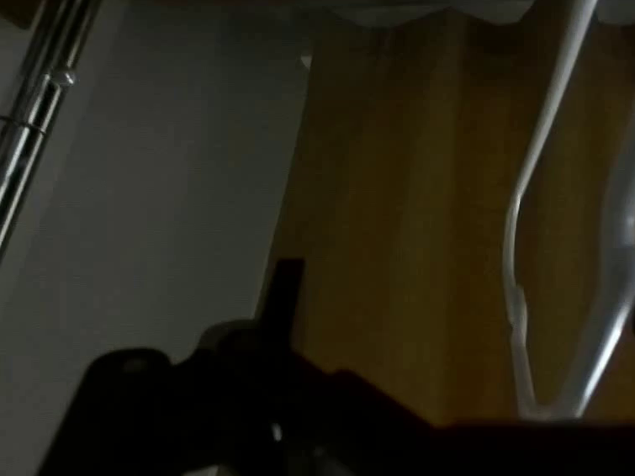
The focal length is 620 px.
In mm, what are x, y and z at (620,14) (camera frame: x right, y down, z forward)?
(601, -444, 1178)

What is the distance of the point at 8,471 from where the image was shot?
1.346 metres

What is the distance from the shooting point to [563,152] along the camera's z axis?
1.025 meters

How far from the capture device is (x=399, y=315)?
3.345ft

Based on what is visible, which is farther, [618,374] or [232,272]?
[232,272]

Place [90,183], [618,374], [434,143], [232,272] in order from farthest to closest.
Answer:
[90,183], [232,272], [434,143], [618,374]

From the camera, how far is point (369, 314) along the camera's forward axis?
3.410 ft

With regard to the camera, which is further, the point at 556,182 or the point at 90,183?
the point at 90,183

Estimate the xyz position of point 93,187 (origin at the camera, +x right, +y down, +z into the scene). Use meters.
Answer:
(-0.547, -0.124, 1.546)

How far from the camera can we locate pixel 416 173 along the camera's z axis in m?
1.098

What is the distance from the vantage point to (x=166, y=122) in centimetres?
154.0

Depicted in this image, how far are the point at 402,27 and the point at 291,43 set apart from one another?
0.323 meters

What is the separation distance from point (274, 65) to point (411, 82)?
1.411 feet

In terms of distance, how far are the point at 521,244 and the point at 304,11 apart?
813 millimetres

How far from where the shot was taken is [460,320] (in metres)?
0.996

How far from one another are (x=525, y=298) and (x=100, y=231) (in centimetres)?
99.7

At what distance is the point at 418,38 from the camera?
1230 millimetres
